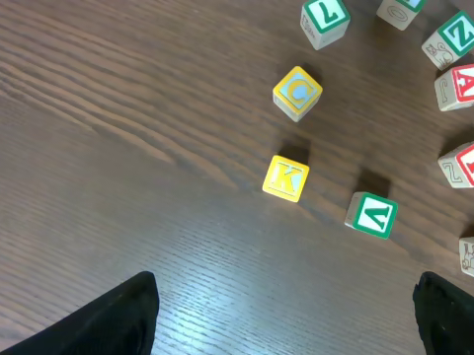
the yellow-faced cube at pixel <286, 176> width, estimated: 1.2in
